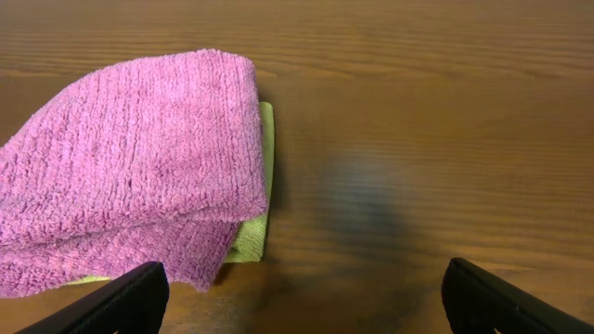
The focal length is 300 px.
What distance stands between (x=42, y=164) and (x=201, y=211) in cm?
9.4

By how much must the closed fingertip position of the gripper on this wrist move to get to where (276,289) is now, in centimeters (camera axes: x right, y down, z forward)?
(-1.3, 4.1, 8.9)

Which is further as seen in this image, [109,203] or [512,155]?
[512,155]

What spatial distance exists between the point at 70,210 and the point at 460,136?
268 mm

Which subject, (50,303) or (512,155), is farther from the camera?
(512,155)

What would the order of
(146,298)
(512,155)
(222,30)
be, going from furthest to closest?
(222,30), (512,155), (146,298)

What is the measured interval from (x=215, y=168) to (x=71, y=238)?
8.2cm

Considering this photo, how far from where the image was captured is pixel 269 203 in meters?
0.22

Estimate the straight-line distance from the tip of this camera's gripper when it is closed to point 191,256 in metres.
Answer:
0.09

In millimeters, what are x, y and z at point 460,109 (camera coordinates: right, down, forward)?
(141, -52, 263)

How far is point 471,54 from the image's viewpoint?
0.999ft

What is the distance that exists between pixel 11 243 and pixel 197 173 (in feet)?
0.30

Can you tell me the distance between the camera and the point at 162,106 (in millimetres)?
189

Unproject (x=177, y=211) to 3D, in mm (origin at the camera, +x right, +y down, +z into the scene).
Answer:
(-61, 22, 151)

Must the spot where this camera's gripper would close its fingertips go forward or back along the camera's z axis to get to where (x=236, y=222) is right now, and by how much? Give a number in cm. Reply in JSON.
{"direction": "forward", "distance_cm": 8.2}

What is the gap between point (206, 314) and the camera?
0.18 meters

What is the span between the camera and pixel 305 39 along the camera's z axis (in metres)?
0.33

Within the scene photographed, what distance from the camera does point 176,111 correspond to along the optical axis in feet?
0.61

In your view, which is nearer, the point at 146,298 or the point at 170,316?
the point at 146,298

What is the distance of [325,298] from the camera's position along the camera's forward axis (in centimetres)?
18.1

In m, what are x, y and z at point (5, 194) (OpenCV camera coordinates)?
(-0.151, 0.014, 0.154)

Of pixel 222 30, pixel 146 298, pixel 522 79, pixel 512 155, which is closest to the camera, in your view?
pixel 146 298

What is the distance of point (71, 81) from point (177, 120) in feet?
0.66

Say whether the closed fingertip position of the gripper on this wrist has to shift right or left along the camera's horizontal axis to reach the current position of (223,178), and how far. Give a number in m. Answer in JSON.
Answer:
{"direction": "left", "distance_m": 0.039}

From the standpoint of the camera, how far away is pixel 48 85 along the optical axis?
0.966ft

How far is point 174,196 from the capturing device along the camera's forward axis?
0.493 feet

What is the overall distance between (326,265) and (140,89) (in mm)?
168
